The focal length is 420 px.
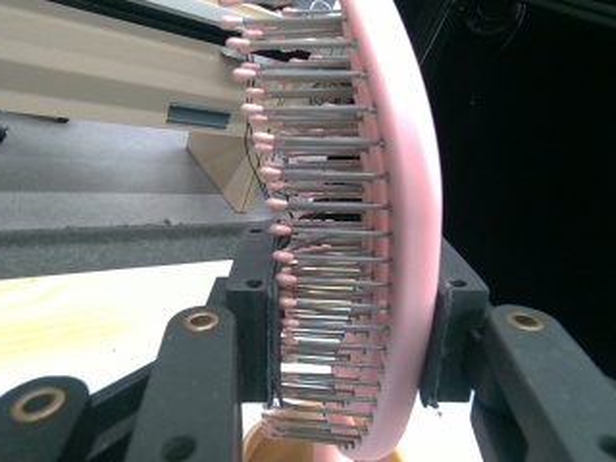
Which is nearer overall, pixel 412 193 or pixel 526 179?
pixel 412 193

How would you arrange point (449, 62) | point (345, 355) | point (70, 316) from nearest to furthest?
point (345, 355)
point (70, 316)
point (449, 62)

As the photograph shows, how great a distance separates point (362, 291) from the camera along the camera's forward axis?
3.36 inches

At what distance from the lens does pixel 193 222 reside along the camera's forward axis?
4.982ft

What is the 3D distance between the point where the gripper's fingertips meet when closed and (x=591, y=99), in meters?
1.144

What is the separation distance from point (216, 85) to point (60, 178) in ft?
2.176

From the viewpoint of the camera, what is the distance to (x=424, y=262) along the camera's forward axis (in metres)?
0.077

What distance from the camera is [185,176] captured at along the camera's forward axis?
1.760 meters

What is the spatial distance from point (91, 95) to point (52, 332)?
1.078 meters

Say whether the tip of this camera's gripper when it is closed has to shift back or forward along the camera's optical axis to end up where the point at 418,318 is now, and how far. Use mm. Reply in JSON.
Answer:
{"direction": "back", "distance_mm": 34}

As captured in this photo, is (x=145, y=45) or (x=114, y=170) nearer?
(x=145, y=45)

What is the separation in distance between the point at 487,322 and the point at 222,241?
57.19 inches

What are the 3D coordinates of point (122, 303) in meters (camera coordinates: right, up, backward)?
(-0.141, -0.055, -0.310)

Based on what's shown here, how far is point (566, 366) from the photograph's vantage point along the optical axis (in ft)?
0.203

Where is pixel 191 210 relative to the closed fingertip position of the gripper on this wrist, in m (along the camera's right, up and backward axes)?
(-0.447, 0.084, -1.454)

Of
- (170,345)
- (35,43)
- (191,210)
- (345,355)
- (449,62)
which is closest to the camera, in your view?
(170,345)

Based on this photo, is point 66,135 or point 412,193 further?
point 66,135

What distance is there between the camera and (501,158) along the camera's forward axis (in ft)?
3.915

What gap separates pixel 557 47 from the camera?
105.1 cm

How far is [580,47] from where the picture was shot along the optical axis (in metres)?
1.006

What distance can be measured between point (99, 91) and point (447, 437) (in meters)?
1.213

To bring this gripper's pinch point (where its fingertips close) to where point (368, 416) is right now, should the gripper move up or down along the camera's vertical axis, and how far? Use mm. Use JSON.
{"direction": "down", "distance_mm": 33}

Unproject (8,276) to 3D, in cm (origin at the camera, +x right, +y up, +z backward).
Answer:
(-78.1, -11.8, -105.4)

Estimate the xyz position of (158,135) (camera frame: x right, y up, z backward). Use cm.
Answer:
(-72.0, 45.9, -198.6)

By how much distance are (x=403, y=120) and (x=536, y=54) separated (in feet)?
4.105

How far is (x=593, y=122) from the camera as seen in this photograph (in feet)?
3.257
